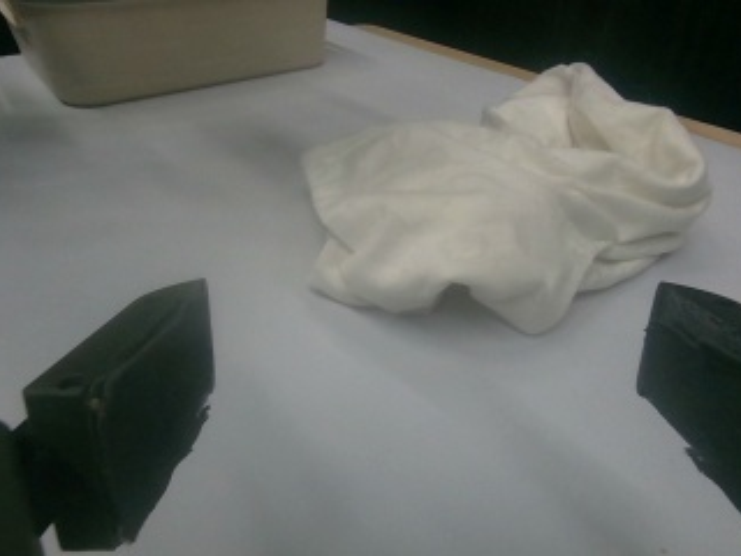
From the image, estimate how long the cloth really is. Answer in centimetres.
Probably 19.3 cm.
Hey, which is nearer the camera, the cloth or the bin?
The cloth, I think.
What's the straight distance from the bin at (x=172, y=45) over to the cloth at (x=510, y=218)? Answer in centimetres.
Just about 33.5 cm.
